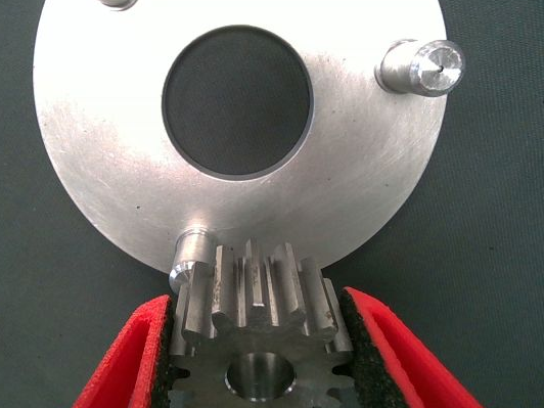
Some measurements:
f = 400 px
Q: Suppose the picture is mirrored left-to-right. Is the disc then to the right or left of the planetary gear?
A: right
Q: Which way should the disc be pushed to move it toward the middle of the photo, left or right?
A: right
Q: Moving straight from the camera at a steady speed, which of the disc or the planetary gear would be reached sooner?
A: the planetary gear
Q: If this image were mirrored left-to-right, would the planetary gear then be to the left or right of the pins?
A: right
